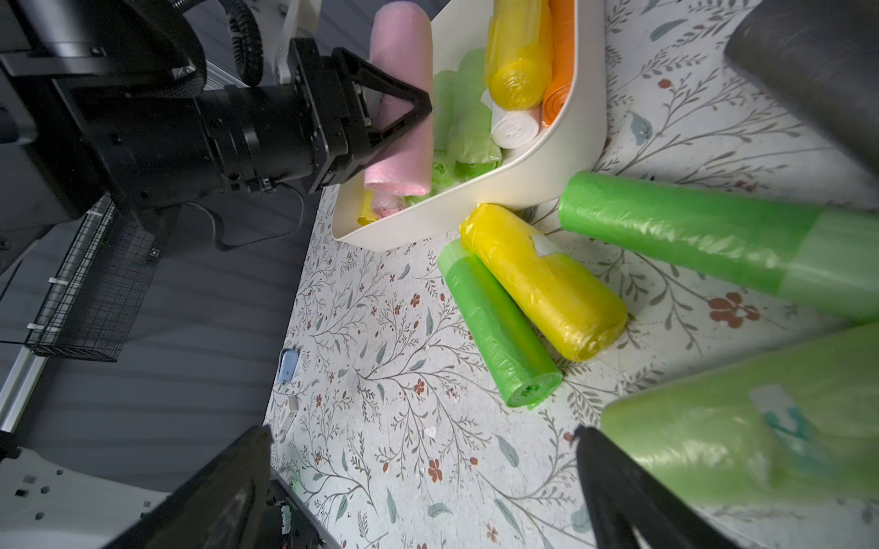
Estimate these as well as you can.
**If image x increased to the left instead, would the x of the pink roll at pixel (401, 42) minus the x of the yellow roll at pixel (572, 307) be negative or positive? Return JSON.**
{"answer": "positive"}

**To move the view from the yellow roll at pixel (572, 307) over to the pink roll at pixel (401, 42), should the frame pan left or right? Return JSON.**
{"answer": "left"}

